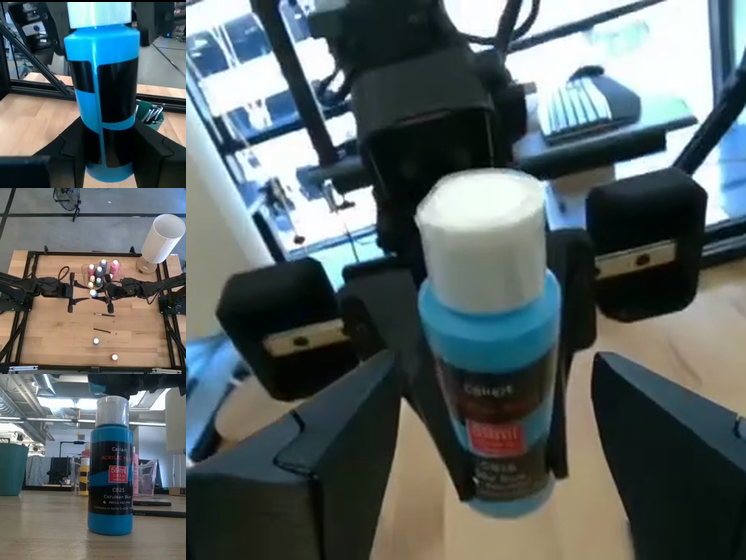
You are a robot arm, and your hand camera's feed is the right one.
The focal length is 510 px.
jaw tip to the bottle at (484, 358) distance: 0.005 m
